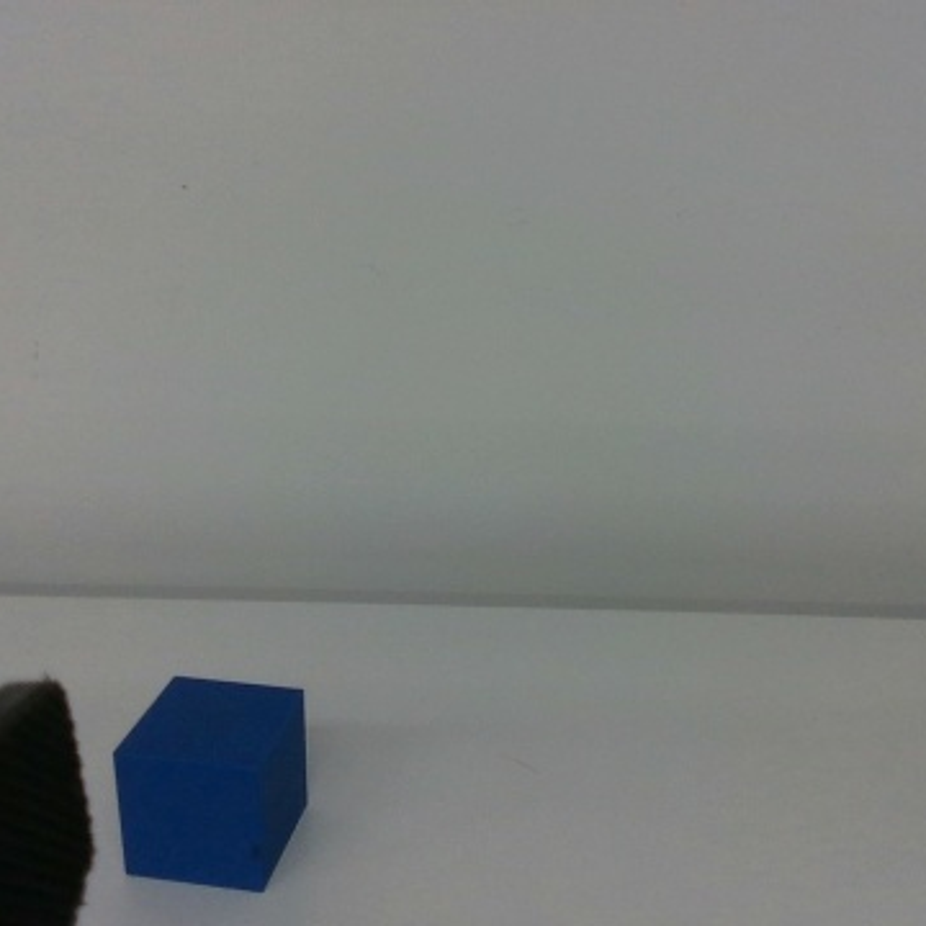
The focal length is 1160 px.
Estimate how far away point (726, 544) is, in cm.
64.5
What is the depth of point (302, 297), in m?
0.596
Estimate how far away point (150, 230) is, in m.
0.585
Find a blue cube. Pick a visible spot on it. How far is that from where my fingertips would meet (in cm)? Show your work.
Where the fingertips would meet: pixel (546, 782), depth ≈ 11.9 cm
Blue cube: pixel (214, 749), depth ≈ 40.7 cm
Ahead = object depth - fingertip depth = 40.7 - 11.9 = 28.8 cm
Right of the fingertips ≈ -9.8 cm
Down from the fingertips ≈ 6.6 cm
Total distance = sqrt(ahead^2 + right^2 + down^2) = sqrt(28.8^2 + (-9.8)^2 + 6.6^2) = 31.1 cm
